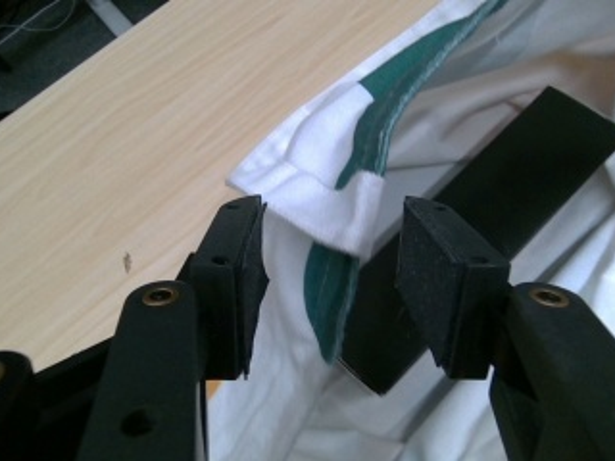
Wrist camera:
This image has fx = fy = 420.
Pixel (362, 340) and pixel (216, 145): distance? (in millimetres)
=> 205 mm
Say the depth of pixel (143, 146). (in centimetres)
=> 34.3 cm
